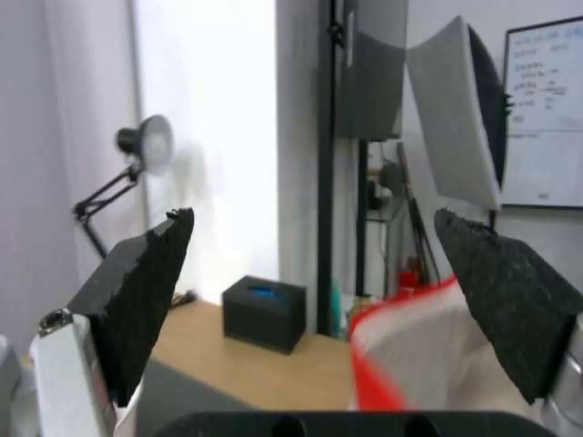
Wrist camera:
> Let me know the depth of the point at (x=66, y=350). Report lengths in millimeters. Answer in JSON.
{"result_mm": 67}
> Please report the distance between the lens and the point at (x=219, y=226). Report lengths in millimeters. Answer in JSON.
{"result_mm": 921}
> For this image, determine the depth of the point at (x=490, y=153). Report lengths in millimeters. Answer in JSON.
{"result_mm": 1374}
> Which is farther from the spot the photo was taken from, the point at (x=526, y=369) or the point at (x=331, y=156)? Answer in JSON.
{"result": "point at (x=331, y=156)"}
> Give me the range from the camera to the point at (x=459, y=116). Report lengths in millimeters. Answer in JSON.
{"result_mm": 1413}
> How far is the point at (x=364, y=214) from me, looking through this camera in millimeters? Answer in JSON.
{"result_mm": 1404}
